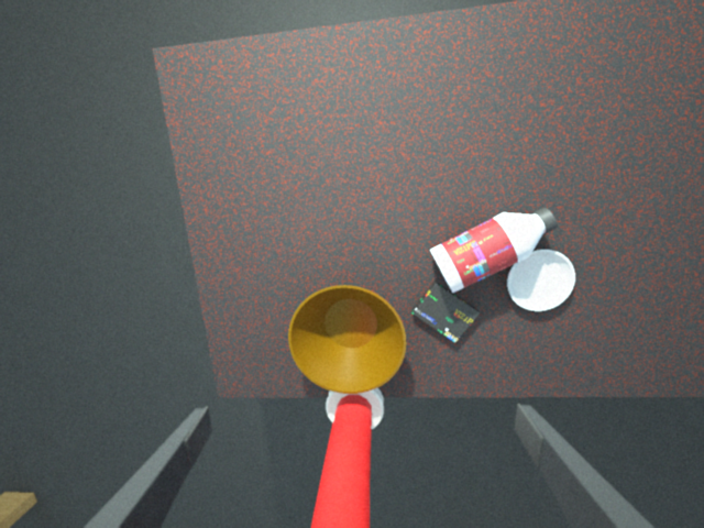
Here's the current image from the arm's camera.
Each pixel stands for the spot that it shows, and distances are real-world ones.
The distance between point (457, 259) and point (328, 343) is 22.9 cm.
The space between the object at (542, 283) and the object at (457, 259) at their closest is 0.8 cm.
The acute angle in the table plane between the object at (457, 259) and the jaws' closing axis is 28°.
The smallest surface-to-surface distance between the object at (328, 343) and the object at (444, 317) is 3.4 cm.
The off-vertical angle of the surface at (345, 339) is 90°.
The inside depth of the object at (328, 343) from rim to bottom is 5.8 cm.
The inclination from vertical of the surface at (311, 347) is 33°.
